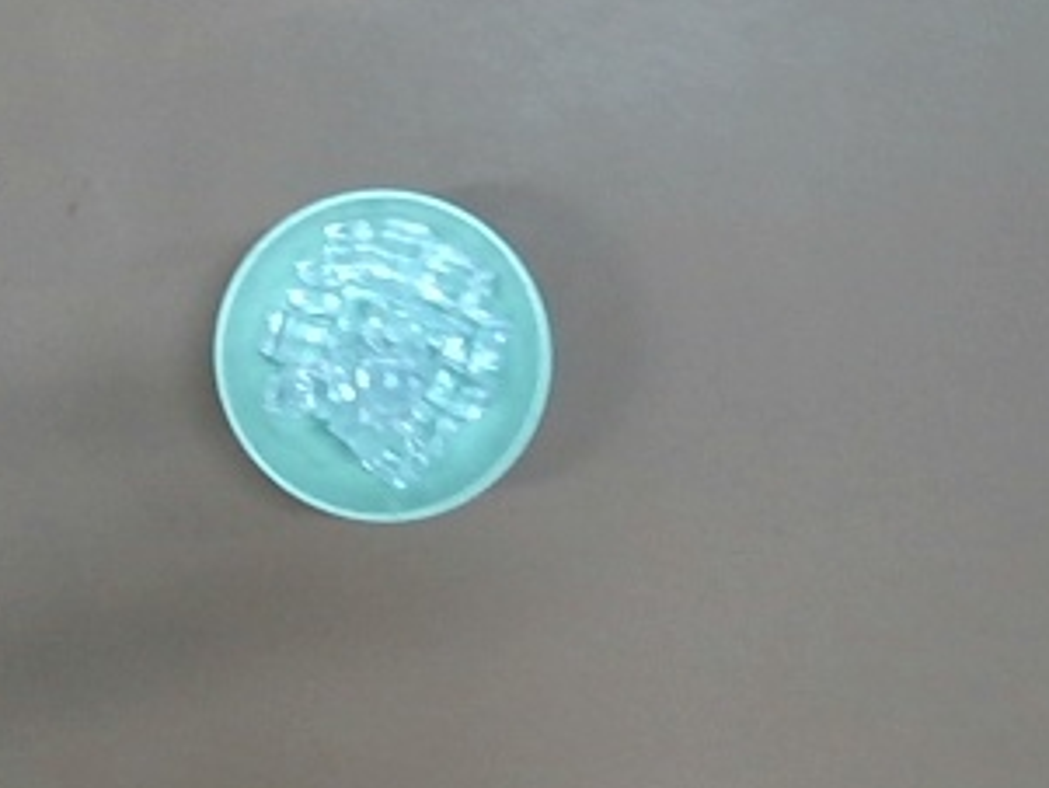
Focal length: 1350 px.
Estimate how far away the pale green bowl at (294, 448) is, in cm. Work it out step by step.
Actual span ≈ 13.5 cm
Opposite edges: (214, 355), (548, 355)
Span in pixels = 548 − 214 = 334 px
Distance = focal length × actual span ÷ span in pixels = 1350 × 13.5 ÷ 334 = 54.6 cm
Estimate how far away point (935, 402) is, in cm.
59.6
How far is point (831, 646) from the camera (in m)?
0.617
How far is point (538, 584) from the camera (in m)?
0.610
